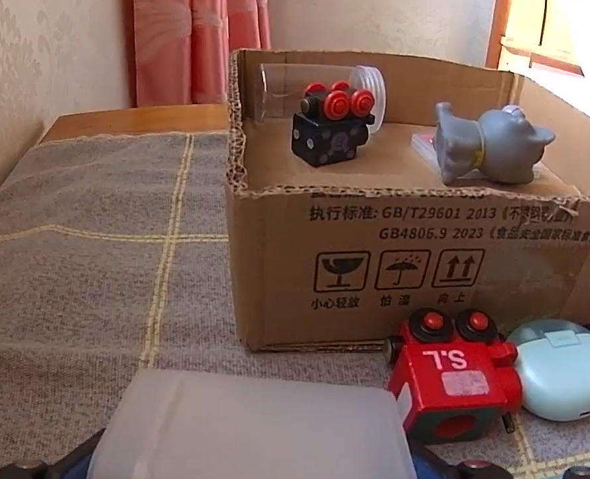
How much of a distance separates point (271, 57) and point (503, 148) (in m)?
0.188

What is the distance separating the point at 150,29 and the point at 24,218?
24.32 inches

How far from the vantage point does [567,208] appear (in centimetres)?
17.8

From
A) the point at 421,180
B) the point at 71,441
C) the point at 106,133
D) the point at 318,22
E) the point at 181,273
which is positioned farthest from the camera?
the point at 318,22

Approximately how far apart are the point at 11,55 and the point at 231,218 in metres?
0.323

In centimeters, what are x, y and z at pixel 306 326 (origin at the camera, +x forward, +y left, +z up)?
(19.8, -0.5, -3.5)

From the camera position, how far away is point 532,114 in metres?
0.382

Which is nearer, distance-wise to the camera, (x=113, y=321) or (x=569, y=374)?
(x=569, y=374)

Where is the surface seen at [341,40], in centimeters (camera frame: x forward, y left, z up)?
(137.8, -14.2, 59.4)

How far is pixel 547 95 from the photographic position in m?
0.359

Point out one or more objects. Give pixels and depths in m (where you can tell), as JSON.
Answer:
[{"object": "grey figurine", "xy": [489, 140], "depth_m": 0.289}, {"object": "red toy block", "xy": [456, 386], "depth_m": 0.164}, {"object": "clear jar", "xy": [284, 92]}, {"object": "cardboard box", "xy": [459, 272], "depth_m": 0.191}, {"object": "frosted white plastic container", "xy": [254, 459]}, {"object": "mint earbud case", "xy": [562, 368], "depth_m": 0.182}]

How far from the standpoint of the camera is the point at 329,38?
137.2 cm

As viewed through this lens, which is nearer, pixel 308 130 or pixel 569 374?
pixel 569 374

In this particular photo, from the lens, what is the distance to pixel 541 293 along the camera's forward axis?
20.4cm

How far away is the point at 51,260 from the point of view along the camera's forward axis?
241 mm

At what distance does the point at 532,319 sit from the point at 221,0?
0.768 meters

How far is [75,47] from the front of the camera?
20.77 inches

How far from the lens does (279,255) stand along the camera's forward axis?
17.5cm
